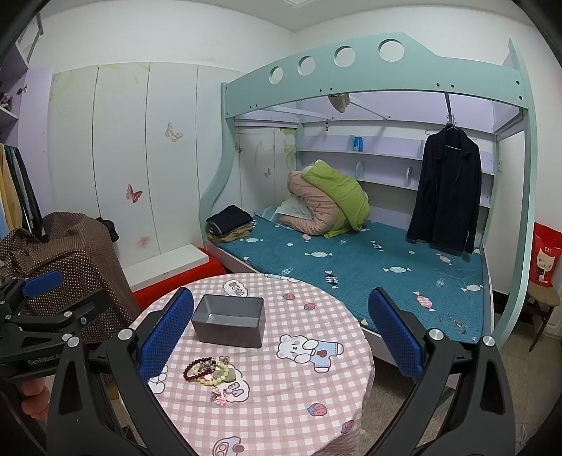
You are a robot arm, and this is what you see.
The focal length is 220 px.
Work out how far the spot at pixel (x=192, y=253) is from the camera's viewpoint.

About 145.3 cm.

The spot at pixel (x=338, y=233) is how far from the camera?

About 161.1 cm from the camera.

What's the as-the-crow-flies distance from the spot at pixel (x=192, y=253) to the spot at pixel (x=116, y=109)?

Looks like 117.6 cm.

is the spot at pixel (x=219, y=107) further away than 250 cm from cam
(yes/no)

no

